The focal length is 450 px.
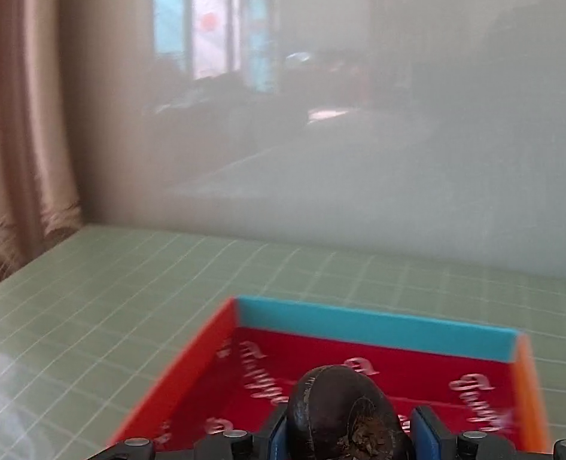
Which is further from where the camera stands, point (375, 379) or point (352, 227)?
point (352, 227)

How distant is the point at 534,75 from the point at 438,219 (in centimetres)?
17.7

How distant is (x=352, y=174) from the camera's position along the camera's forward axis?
458 mm

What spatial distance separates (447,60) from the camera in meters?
0.382

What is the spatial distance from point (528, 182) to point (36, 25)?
2.019ft

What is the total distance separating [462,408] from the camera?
22.6cm

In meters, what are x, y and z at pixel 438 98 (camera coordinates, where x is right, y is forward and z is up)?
(0.143, 0.398, 0.130)

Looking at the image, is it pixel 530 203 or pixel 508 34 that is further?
pixel 530 203

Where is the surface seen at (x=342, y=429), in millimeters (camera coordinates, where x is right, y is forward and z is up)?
(15, 108, -52)

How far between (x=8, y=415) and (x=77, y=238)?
1.039 feet

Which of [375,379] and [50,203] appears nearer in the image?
[375,379]

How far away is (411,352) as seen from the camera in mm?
230

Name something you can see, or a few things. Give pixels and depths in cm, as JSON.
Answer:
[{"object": "red box", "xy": [529, 391], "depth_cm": 16.8}, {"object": "dark chestnut", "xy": [349, 448], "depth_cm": 10.6}]

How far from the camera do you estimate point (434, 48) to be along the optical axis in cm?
38.5

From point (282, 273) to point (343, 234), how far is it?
0.110m

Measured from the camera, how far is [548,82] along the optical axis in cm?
34.6

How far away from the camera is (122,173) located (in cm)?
58.7

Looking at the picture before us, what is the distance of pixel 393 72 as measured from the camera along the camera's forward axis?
0.408 meters
